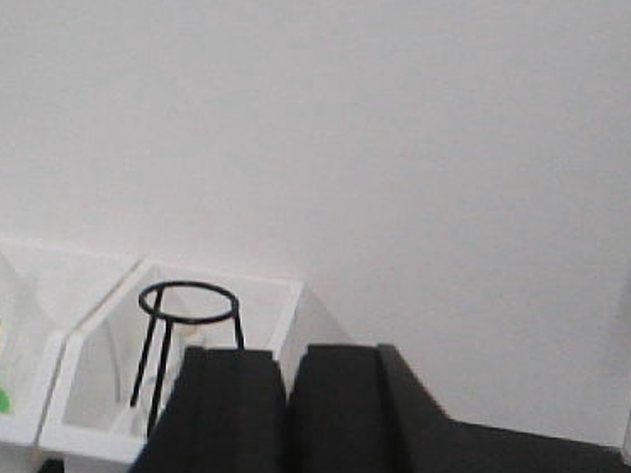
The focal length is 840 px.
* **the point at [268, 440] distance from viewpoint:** 4 in
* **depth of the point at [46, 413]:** 24 in
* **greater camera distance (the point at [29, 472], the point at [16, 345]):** the point at [16, 345]
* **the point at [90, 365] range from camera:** 25 in
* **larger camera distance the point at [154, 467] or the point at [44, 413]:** the point at [44, 413]
